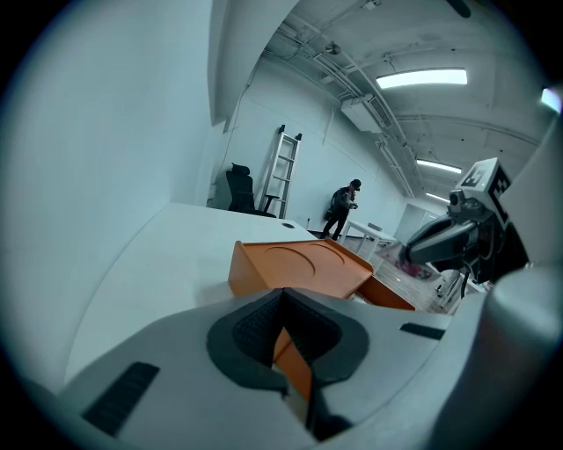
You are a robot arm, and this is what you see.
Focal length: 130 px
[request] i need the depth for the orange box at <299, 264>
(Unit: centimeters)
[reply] 19.9 cm
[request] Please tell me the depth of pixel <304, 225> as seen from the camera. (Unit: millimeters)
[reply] 3160 mm
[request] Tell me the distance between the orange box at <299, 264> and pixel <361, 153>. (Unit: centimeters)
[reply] 421.1 cm
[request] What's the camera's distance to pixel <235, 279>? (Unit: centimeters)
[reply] 18.3 cm
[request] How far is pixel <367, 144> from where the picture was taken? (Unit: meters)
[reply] 3.114 m
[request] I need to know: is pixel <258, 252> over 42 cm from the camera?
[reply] no
